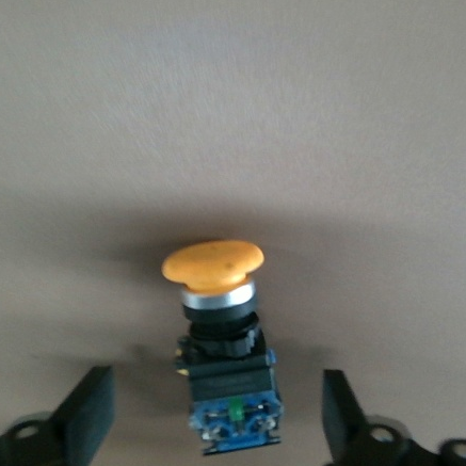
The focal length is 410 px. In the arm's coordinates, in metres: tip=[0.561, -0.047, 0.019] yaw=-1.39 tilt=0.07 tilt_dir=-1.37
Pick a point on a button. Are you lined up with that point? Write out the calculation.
Button: pixel (220, 346)
Spot straight below the gripper: (220, 384)
Offset right in the picture ≈ 0.000 m
Offset up in the picture ≈ 0.017 m
Picture right, in the arm's axes = (cos(yaw), sin(yaw)) = (cos(-1.39), sin(-1.39)) = (0.180, -0.984)
Picture up, in the arm's axes = (-sin(yaw), cos(yaw)) = (0.984, 0.180)
Move = offset right × picture right + offset up × picture up = 0.000 × (0.180, -0.984) + 0.017 × (0.984, 0.180) = (0.017, 0.003) m
Goal = tip + move = (0.561, -0.047) + (0.017, 0.003) = (0.578, -0.044) m
Distance to move = √(0.017² + 0.003²) = 0.017 m
Lined up (within 0.02 m)? 0.017 < 0.02, so yes
